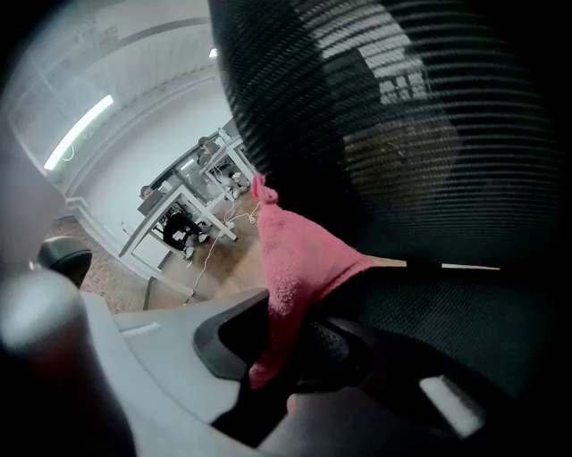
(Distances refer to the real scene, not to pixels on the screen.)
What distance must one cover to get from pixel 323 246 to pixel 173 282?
1.395 m

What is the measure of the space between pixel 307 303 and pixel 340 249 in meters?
0.047

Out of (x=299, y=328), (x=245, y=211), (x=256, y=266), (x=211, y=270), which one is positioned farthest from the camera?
(x=245, y=211)

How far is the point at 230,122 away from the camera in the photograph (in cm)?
115.2

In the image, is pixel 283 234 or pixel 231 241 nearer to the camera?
pixel 283 234

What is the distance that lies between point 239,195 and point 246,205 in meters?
0.584

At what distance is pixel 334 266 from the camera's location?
0.096 meters

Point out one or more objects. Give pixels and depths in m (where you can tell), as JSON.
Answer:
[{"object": "pink cloth", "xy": [299, 262], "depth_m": 0.092}, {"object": "mesh backrest", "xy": [384, 116]}]

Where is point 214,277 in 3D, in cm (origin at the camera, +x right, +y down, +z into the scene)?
(-62.4, 43.9, 104.8)

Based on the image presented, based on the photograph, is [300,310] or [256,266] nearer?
[300,310]

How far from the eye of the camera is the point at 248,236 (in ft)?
3.898

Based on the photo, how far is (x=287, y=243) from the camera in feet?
0.319

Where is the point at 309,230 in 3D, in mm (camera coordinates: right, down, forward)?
(17, 3, 100)

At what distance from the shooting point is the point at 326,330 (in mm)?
64

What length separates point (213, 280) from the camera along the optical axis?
1025 mm

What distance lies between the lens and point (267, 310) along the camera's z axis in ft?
0.271

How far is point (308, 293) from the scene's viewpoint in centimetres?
8.7

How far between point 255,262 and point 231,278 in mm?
237
